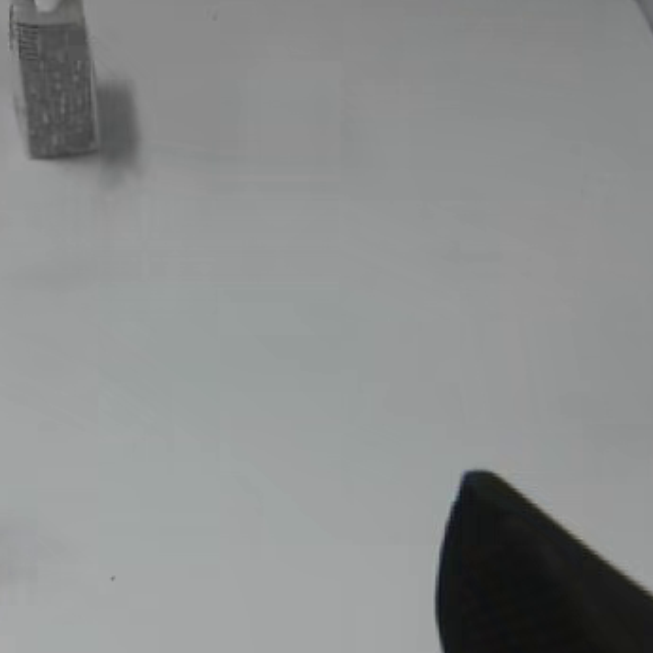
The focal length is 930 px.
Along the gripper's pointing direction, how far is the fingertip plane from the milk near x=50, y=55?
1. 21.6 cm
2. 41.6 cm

2

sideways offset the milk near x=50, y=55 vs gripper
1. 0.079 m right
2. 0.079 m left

2

